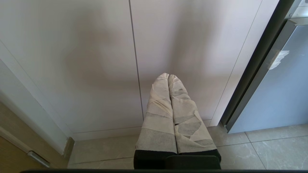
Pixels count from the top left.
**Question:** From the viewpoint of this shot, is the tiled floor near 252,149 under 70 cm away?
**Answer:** no

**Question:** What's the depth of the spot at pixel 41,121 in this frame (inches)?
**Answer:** 29.7 in from the camera.

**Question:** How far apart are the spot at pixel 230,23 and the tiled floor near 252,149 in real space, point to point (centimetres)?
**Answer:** 85.3 cm or so.

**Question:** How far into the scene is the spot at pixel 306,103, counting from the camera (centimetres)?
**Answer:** About 90.6 cm.

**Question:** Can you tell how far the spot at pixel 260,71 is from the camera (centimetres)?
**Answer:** Looks like 71.9 cm.

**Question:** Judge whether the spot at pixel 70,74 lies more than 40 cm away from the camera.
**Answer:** yes

